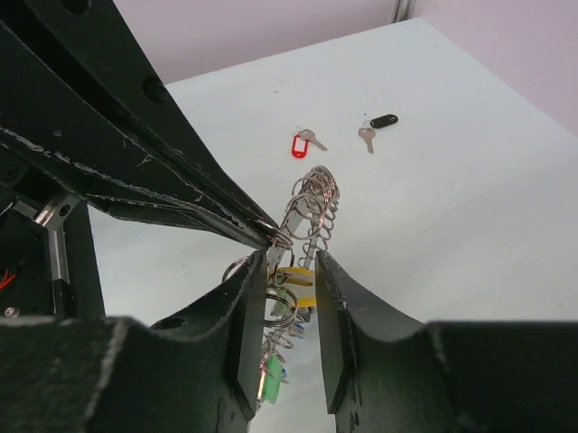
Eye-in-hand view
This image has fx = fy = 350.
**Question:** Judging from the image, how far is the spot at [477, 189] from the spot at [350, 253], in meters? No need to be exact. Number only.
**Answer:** 0.21

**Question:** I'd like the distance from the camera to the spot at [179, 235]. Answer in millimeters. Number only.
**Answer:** 445

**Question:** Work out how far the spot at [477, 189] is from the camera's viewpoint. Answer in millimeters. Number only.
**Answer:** 483

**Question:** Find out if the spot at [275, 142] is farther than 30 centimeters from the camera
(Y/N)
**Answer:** Y

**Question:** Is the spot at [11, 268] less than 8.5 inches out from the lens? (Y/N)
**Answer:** N

